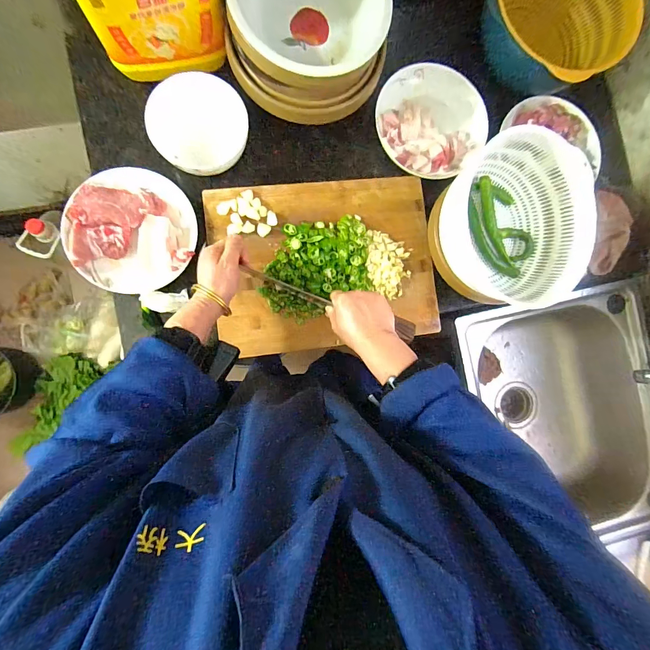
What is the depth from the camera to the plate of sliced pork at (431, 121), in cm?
62.5
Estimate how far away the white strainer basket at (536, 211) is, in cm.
58.0
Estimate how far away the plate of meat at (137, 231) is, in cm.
55.1
